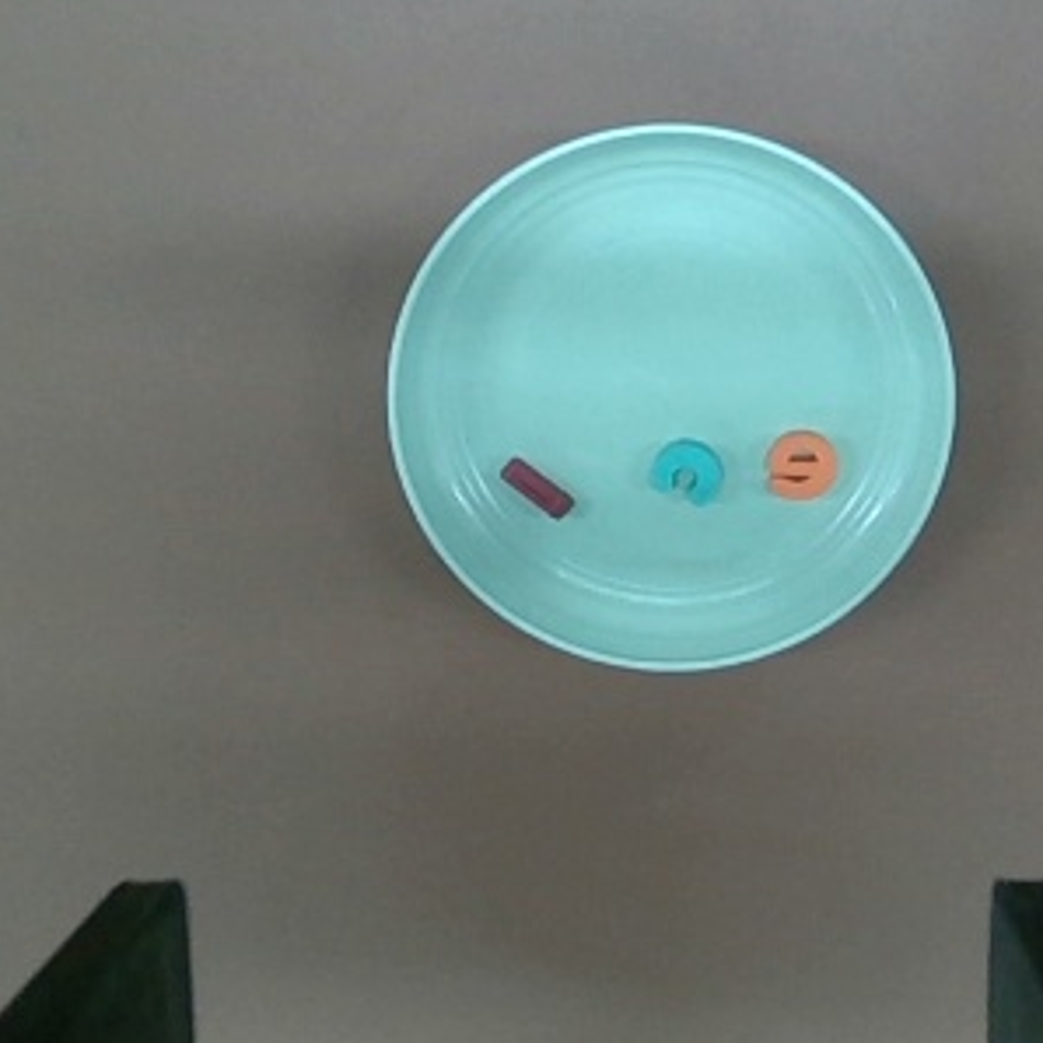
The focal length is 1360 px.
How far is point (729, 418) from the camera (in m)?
0.496
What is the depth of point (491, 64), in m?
0.467
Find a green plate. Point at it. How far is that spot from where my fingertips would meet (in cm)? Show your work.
Where the fingertips would meet: at (594, 909), depth ~ 16.4 cm
Green plate: at (656, 285), depth ~ 48.2 cm
Forward = object depth - fingertip depth = 48.2 - 16.4 = 31.8 cm
Right of the fingertips ~ 0.2 cm
Down from the fingertips ~ -10.2 cm
Straight-line distance = sqrt(forward**2 + right**2 + down**2) = sqrt(31.8**2 + 0.2**2 + (-10.2)**2) = 33.4 cm
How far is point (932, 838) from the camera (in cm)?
54.5
